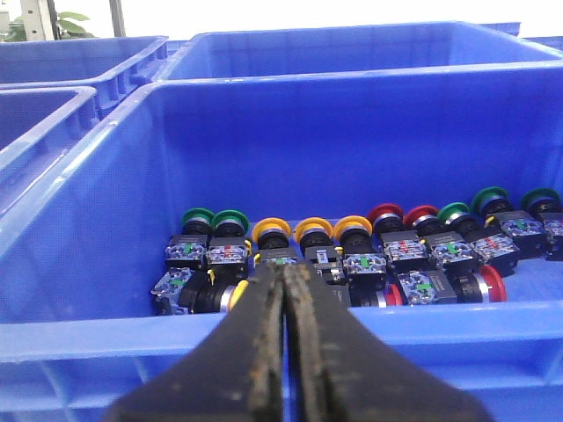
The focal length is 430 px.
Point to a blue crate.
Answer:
[133, 321]

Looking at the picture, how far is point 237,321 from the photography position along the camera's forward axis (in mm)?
82

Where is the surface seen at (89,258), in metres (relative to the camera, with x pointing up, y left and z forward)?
(-0.037, 0.110, 0.249)

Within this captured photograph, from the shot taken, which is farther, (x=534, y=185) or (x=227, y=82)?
(x=534, y=185)

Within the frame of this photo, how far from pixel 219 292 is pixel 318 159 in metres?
0.17

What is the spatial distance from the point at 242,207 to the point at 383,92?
0.18 metres

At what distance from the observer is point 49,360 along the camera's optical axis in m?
0.14

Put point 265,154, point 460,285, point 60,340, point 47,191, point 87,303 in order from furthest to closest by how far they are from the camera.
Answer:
point 265,154 → point 460,285 → point 87,303 → point 47,191 → point 60,340

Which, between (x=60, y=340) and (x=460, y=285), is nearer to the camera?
(x=60, y=340)

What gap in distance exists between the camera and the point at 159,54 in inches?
24.18

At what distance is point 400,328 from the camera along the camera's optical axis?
14.1 cm

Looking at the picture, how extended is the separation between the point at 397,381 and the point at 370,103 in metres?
0.37

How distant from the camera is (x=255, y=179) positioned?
1.455ft

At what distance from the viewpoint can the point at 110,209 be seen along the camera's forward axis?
283 millimetres

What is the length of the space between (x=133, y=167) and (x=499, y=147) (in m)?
0.35

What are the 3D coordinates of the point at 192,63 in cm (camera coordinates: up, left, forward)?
(17.2, 12.0, 57.8)

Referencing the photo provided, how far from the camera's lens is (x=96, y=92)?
39.7 cm

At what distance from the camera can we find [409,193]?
457 mm
